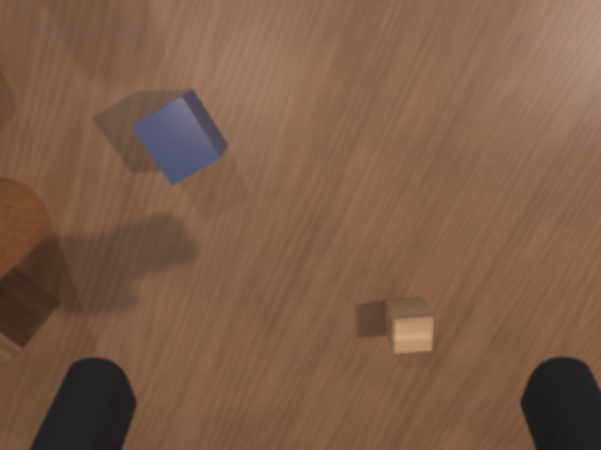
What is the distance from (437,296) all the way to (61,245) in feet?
0.608

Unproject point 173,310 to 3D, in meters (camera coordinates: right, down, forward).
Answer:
(-0.064, 0.043, 0.257)

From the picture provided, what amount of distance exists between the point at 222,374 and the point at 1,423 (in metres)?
0.123

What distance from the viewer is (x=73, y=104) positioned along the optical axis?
21.9cm

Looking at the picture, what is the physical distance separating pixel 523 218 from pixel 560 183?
23 mm

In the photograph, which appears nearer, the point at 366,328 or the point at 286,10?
the point at 286,10

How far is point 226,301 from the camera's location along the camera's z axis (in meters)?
0.256

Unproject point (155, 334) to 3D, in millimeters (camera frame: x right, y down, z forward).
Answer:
(-74, 56, 262)

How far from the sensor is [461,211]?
240 millimetres

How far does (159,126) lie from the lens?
0.651 feet

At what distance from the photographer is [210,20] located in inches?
8.17

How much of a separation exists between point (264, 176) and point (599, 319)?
7.63 inches

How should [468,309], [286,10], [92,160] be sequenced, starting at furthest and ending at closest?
[468,309], [92,160], [286,10]

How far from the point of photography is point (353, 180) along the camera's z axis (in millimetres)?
234

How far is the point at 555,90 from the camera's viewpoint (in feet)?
0.722

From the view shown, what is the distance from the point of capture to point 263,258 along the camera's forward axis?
9.73 inches

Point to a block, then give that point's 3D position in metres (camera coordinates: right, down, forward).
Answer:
[180,138], at (-0.047, -0.034, 0.200)

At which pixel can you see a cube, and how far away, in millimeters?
(408,325), 240 millimeters
